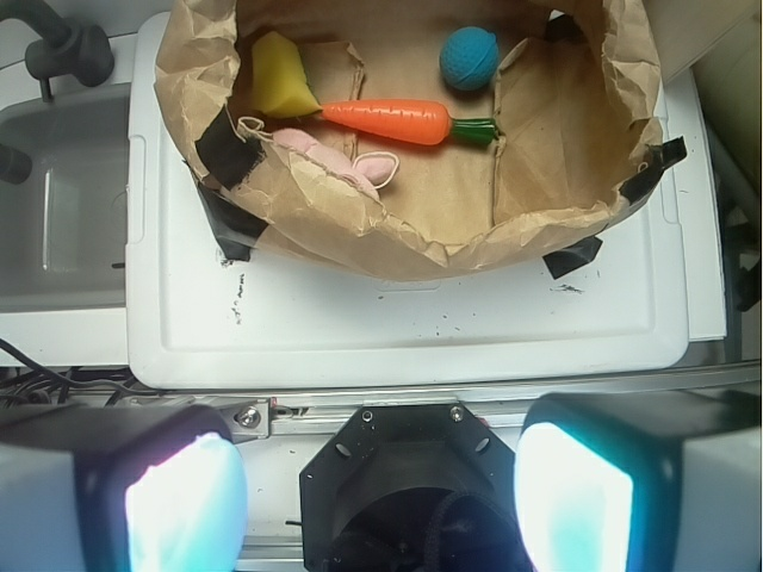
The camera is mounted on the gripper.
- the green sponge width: 1.5 inches
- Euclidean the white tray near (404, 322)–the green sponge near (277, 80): 7.2 inches
